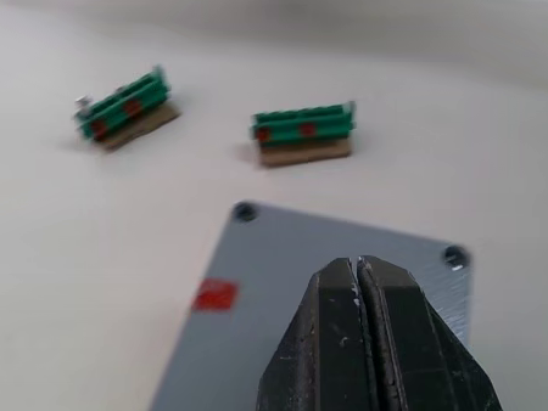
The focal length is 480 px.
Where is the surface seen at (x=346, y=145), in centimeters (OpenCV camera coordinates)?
(3.6, -2.9, 23.6)

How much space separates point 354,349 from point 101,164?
20.4 cm

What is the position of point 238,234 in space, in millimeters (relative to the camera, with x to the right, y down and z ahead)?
(-10, 8, 139)

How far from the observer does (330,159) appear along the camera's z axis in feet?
0.773

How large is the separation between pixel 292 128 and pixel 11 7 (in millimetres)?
228

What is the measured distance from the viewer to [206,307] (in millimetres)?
125

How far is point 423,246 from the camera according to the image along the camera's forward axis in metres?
0.131

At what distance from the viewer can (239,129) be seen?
0.824ft

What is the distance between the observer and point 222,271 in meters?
0.131

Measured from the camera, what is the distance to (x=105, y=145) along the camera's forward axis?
24.5 centimetres

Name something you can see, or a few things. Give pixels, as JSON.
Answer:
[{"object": "lid", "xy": [269, 310]}]

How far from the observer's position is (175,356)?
0.120m

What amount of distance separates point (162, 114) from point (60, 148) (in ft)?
0.174

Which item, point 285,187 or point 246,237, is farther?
point 285,187

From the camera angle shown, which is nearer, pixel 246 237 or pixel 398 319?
pixel 398 319

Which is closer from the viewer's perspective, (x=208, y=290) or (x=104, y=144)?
(x=208, y=290)

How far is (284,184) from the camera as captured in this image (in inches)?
8.97
